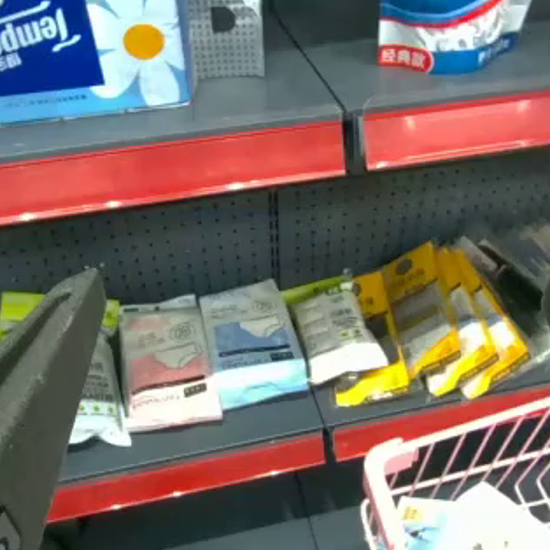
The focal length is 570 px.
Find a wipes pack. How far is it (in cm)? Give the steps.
Position in the image: (256, 352)
Edge pixels: (211, 354), (295, 333)
Apparent size = √((295 - 211)² + (354 - 333)²) = 87 px
Real size ≈ 11.6 cm
Depth = focal length · real size / apparent size = 570 · 11.6 / 87 = 76.0 cm
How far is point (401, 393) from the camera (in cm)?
74.4
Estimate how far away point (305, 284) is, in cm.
90.7
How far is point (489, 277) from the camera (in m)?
0.863
